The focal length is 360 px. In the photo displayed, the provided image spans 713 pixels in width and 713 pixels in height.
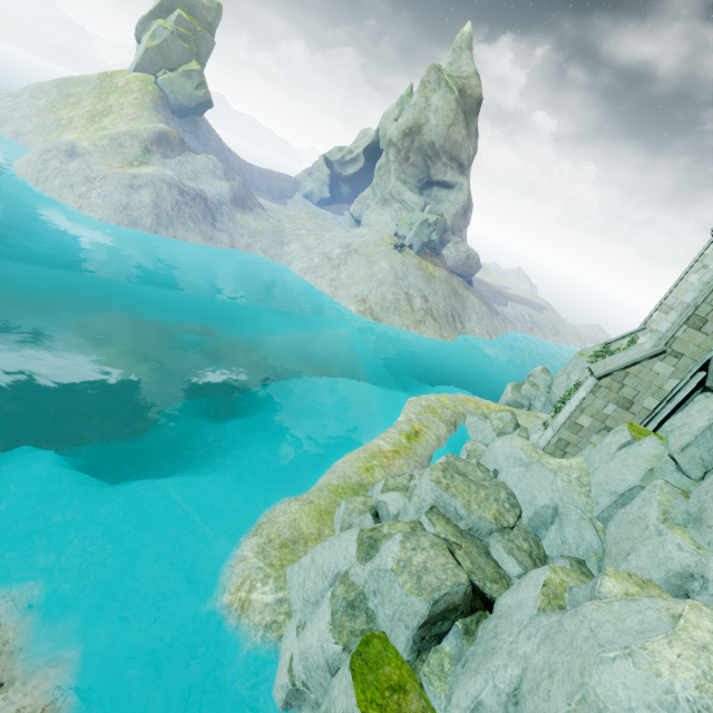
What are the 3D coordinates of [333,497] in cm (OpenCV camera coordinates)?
(-95, 584, 1478)

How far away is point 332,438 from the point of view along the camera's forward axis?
65.2 feet

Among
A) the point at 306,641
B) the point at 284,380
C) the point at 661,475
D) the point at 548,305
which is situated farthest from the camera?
the point at 548,305

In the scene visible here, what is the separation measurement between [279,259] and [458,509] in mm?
36573

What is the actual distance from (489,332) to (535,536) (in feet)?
133

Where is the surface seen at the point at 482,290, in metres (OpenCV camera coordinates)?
(22.10, -11.59, 62.31)

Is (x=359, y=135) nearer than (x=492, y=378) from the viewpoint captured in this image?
No

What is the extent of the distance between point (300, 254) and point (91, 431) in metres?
28.5

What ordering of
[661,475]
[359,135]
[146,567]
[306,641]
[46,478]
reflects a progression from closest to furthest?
[306,641], [661,475], [146,567], [46,478], [359,135]

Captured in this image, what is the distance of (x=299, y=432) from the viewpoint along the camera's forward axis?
19453 mm

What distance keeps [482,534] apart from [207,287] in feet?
101

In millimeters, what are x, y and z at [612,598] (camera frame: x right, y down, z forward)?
(4721, 4474, 6582)

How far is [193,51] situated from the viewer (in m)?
51.7

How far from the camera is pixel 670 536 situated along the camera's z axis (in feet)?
26.5

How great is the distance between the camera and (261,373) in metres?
29.6

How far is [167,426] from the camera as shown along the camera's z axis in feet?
64.1

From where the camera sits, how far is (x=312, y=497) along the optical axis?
1438 centimetres

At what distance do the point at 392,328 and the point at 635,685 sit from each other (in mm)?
33219

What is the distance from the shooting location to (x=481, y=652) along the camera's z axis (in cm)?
773

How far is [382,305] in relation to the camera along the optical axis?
124 ft

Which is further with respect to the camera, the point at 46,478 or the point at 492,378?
the point at 492,378

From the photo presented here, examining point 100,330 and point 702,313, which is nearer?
point 702,313

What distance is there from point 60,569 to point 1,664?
236 centimetres
